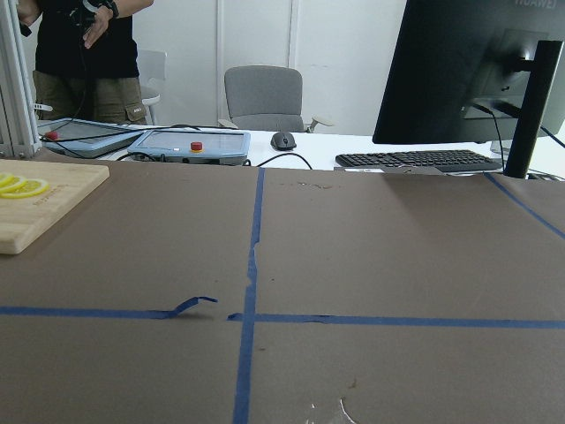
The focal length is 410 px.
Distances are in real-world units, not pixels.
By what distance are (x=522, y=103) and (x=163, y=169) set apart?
656 mm

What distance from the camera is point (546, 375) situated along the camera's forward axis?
307 mm

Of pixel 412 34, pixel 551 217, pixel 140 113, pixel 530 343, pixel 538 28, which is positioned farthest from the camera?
pixel 140 113

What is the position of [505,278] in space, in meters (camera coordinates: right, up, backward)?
(0.233, -0.071, -0.428)

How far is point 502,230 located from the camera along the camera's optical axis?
53.7 centimetres

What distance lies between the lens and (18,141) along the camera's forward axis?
0.646 m

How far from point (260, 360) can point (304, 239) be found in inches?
7.79

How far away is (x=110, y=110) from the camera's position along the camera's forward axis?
162.2 cm

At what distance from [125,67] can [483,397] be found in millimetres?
1696

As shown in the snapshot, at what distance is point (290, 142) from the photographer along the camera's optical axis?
1180mm

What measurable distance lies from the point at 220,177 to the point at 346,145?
70.4 cm

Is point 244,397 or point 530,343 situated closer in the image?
point 244,397

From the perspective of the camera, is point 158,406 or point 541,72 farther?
point 541,72

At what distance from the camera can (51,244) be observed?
1.431 ft

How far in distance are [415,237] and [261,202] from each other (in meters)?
0.210

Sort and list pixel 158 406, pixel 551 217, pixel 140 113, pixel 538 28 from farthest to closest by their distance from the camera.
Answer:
pixel 140 113
pixel 538 28
pixel 551 217
pixel 158 406

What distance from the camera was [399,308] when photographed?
37.2 cm

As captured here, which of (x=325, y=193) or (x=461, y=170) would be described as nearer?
(x=325, y=193)

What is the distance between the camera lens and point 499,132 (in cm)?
84.1

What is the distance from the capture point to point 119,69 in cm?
160.1

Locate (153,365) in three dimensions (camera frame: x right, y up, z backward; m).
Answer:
(-0.094, -0.112, -0.294)

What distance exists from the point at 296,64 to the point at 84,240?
221.8 cm

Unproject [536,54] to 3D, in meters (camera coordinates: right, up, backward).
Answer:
(0.444, 0.275, -0.714)
